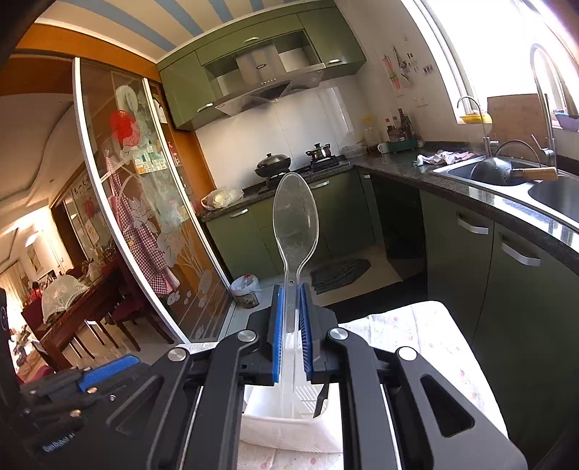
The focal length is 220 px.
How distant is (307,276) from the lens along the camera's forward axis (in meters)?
1.922

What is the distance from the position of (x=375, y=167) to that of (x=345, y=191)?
48.8 centimetres

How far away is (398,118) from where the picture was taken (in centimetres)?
142.7

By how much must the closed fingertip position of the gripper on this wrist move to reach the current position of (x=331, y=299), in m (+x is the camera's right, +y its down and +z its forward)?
(0.313, 0.399, 1.417)

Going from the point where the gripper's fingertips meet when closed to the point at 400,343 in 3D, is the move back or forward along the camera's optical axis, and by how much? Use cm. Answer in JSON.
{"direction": "forward", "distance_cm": 15.0}

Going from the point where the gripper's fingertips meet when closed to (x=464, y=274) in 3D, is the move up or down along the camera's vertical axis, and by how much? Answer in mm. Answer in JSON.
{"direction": "down", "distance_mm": 79}

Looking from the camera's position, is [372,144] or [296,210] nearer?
[296,210]

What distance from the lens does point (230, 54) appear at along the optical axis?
4.564ft

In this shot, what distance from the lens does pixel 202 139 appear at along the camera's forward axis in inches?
79.70

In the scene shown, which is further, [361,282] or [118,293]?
[118,293]

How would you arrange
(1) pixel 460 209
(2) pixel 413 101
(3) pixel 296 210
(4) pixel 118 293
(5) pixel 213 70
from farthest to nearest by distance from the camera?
(4) pixel 118 293, (5) pixel 213 70, (2) pixel 413 101, (1) pixel 460 209, (3) pixel 296 210

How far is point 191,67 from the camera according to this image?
140.7cm

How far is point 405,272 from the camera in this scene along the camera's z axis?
1217 mm

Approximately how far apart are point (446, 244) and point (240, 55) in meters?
2.062

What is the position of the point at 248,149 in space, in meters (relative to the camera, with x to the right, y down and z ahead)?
(-0.384, -0.891, 2.064)

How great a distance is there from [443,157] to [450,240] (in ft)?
1.459

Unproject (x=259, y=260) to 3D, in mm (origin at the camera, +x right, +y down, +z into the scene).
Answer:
(-243, 187, 1900)

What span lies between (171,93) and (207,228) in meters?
1.320

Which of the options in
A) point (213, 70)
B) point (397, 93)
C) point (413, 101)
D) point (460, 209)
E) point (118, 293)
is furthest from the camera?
point (118, 293)

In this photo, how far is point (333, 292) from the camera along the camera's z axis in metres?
1.616

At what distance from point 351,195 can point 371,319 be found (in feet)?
4.686

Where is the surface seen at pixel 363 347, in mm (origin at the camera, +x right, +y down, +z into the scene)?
(28, 40, 71)

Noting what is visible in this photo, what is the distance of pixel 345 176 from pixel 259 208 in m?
0.702

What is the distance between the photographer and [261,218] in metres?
1.741

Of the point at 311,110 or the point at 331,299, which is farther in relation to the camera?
the point at 311,110

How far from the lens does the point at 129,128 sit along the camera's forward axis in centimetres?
105.7

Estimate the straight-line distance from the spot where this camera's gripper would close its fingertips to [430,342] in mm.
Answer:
268
